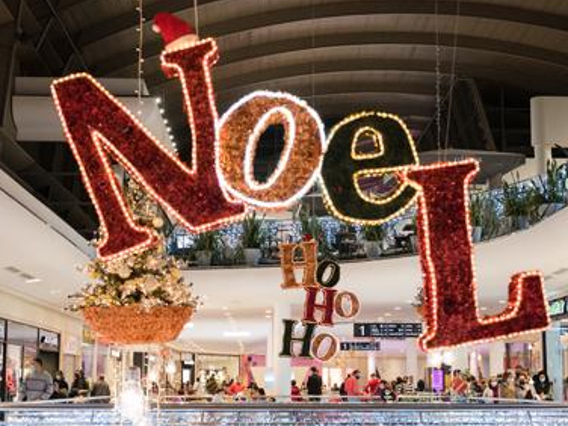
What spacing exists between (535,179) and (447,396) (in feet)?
18.0

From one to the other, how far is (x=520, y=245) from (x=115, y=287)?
45.7 feet

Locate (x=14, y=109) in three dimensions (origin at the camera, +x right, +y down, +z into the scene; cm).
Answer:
(-481, -184, 1824)

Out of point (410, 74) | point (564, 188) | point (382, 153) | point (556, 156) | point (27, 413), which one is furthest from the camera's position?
point (410, 74)

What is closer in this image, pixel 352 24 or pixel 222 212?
pixel 222 212

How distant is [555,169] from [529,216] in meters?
0.94

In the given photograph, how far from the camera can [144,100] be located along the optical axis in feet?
56.3

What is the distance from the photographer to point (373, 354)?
144ft

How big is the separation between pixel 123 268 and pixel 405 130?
7.53 feet

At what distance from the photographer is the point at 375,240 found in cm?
2221

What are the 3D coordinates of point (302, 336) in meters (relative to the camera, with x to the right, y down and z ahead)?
(0.25, 1.66, 13.68)

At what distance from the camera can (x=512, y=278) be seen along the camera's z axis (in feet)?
12.8

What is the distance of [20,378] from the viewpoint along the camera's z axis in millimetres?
26018

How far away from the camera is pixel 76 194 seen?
1048 inches

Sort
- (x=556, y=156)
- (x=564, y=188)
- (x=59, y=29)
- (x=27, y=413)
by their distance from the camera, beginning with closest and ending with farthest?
(x=27, y=413) < (x=564, y=188) < (x=59, y=29) < (x=556, y=156)

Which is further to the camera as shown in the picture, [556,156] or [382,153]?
[556,156]

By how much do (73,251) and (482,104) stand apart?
15.0m

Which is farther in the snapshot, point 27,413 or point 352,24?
point 352,24

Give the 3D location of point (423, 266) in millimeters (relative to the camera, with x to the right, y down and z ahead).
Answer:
(528, 203, 3843)

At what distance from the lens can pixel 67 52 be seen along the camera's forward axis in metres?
22.4

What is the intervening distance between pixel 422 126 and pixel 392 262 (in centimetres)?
1524

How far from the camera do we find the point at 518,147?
32352 millimetres

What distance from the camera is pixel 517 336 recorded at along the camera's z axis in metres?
3.90
